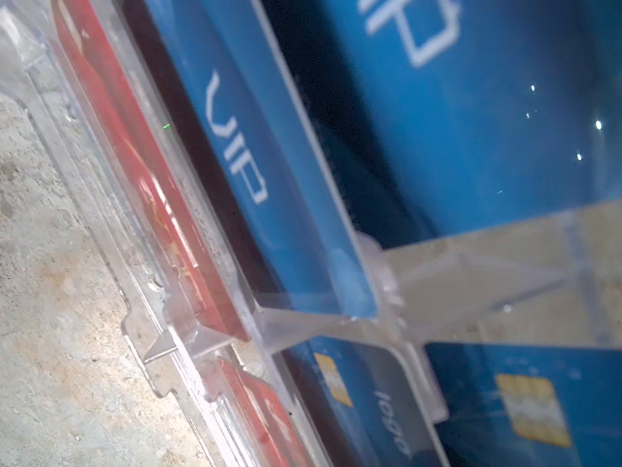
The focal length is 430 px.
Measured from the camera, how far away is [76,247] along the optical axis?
15.4 centimetres

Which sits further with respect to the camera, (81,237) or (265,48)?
(81,237)

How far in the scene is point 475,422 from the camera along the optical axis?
74 millimetres

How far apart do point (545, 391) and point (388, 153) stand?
1.54 inches

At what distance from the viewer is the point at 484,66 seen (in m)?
0.053

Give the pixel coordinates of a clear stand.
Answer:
(466, 281)

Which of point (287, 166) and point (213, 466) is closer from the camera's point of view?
point (287, 166)

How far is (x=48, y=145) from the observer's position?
15.1 cm

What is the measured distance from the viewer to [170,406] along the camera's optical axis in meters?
0.160

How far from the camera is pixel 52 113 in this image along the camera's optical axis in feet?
0.491

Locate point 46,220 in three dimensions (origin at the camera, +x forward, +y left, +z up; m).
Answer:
(0.153, 0.099, 0.004)

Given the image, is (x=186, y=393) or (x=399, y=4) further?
(x=186, y=393)

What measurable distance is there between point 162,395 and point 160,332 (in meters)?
0.025

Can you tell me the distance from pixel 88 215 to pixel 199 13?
0.357 ft

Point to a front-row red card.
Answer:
[266,420]

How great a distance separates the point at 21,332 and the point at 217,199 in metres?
0.124

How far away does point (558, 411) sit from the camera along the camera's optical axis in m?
0.062

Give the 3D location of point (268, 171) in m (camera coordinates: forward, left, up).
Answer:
(0.070, 0.007, 0.009)

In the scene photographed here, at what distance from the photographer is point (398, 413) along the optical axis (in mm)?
67
